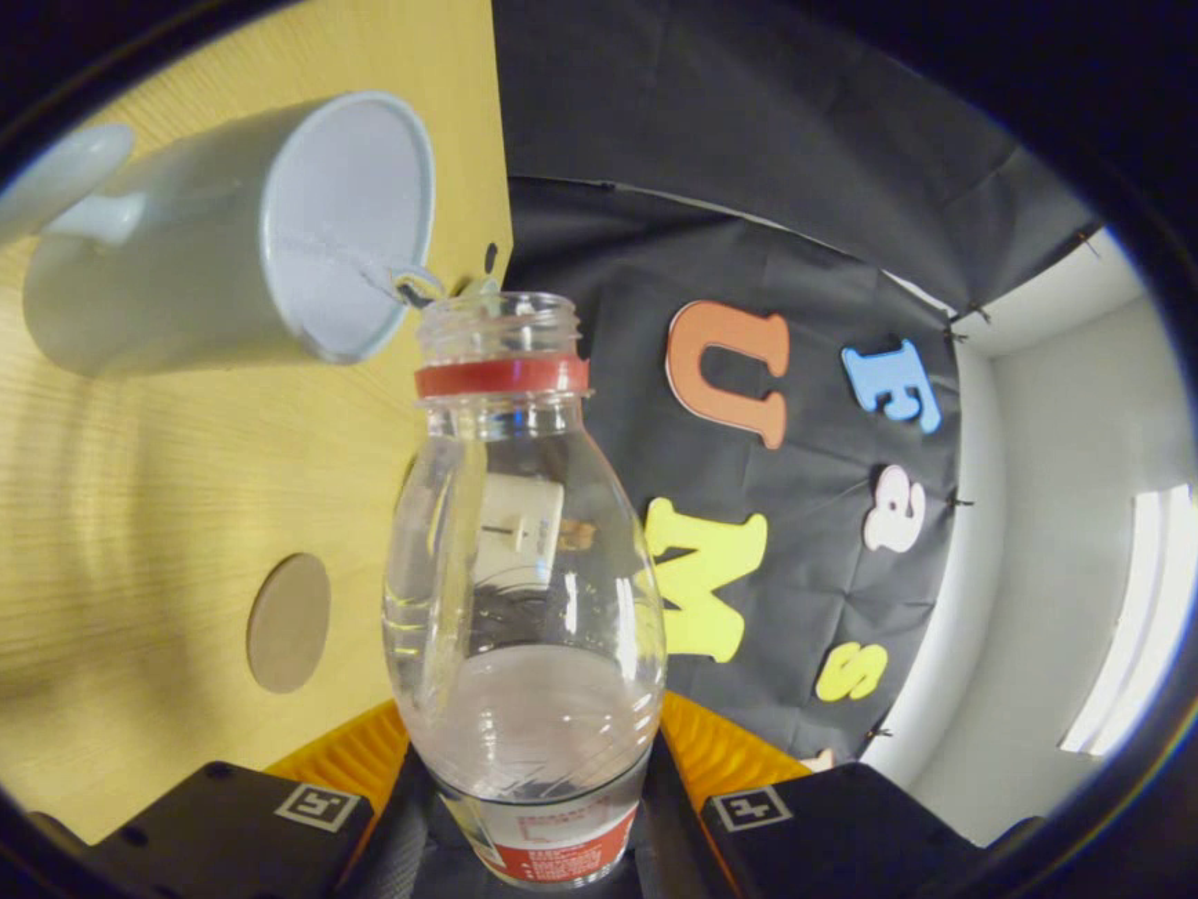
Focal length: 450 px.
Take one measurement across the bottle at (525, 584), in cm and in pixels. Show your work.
True span ~ 5.8 cm
Endpoints: (383, 594), (653, 576)
Span in the image = sqrt((653 - 383)**2 + (594 - 576)**2) = 271 px
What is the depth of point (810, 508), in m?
0.900
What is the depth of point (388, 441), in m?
0.480
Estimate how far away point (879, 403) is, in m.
0.925
